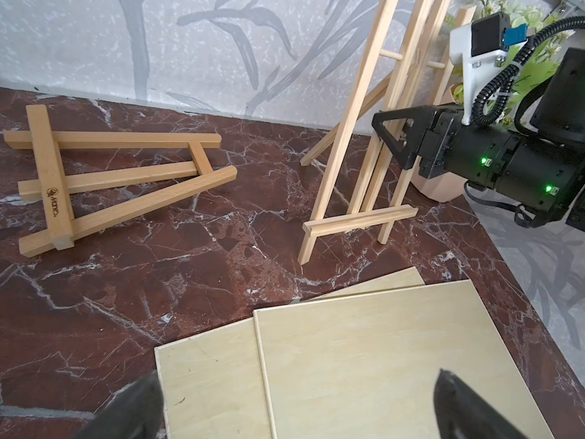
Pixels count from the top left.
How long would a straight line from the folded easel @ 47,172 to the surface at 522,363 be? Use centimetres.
79.9 centimetres
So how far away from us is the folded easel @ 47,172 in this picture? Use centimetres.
33.4 centimetres
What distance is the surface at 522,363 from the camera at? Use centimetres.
51.6 centimetres
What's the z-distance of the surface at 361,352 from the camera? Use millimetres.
401 millimetres
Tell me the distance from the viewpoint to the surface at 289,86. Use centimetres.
60.1 centimetres
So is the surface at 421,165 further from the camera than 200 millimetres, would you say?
yep
